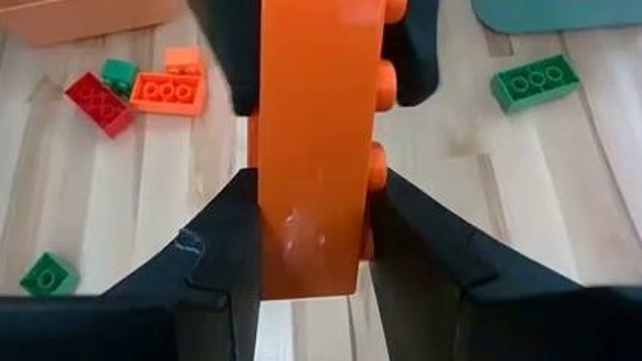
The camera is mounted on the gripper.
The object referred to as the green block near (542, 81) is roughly 0.071 m long.
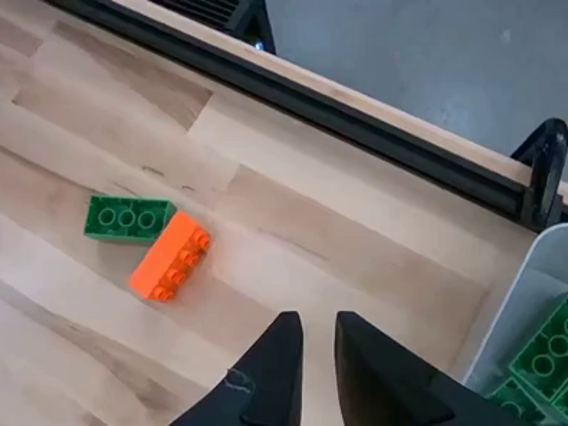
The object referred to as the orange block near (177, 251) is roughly 0.063 m long.
